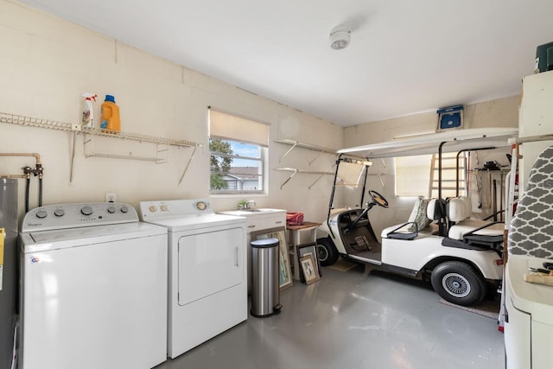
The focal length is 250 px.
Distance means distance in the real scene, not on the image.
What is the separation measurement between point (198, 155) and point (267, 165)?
3.70 ft

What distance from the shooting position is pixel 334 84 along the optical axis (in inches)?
126

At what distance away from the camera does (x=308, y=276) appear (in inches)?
131

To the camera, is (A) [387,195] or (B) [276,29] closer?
(B) [276,29]

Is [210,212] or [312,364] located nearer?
[312,364]

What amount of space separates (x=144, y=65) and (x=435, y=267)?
3.75 meters

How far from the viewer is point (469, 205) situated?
9.59 ft

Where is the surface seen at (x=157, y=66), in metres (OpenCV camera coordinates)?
(-1.19, -1.18, 2.52)

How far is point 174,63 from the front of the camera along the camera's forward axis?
104 inches

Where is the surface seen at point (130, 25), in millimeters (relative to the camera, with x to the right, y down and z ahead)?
(-1193, -1295, 2049)

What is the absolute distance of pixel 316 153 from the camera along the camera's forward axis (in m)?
4.63

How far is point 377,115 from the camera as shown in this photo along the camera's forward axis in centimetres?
449

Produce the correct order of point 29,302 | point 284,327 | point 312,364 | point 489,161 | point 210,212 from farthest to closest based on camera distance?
1. point 489,161
2. point 210,212
3. point 284,327
4. point 312,364
5. point 29,302

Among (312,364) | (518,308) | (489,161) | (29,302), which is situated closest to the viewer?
(518,308)

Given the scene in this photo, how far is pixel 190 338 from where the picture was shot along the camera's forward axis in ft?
6.43

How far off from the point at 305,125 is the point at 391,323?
3.14m

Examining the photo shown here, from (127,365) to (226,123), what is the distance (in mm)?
2500

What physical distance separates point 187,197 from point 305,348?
1.84 metres

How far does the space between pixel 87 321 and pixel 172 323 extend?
548 mm

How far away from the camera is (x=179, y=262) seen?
1896mm

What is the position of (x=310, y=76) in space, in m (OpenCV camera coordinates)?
(0.40, -1.28, 2.98)

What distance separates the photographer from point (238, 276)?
91.8 inches
